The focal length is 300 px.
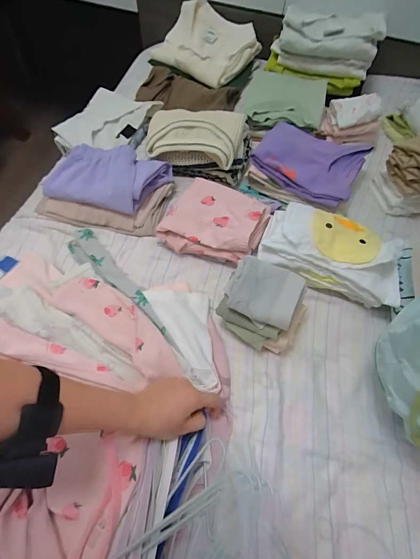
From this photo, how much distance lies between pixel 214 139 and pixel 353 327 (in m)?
0.44

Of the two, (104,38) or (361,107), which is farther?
(104,38)

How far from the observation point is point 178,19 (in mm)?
833

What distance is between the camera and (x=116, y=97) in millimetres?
748

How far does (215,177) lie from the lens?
2.141 feet

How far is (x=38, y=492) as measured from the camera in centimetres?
37.7

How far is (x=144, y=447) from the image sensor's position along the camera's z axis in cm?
39.1

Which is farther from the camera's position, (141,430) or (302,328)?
(302,328)

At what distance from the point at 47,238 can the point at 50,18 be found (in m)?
0.91

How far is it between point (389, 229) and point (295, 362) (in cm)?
35.3

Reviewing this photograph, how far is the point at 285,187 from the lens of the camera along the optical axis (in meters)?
0.59

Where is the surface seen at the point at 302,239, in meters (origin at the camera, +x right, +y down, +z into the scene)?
(0.152, -0.066, 0.493)

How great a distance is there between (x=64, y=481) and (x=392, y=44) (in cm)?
111.9

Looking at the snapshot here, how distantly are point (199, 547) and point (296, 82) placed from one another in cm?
91.2

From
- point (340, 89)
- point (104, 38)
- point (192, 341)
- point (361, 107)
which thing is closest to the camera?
point (192, 341)

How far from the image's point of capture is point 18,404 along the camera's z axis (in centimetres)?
26.7

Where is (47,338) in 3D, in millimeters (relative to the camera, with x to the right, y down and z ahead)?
(-252, 91, 465)

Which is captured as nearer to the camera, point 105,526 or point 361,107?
point 105,526

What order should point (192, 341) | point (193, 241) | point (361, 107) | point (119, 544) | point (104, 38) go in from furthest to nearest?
point (104, 38)
point (361, 107)
point (193, 241)
point (192, 341)
point (119, 544)

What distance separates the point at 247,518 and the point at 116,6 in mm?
1241

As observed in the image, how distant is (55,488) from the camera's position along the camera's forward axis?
37.2 centimetres

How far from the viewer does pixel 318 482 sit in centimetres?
40.7

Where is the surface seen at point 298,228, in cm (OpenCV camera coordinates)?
(14.9, -8.7, 50.7)
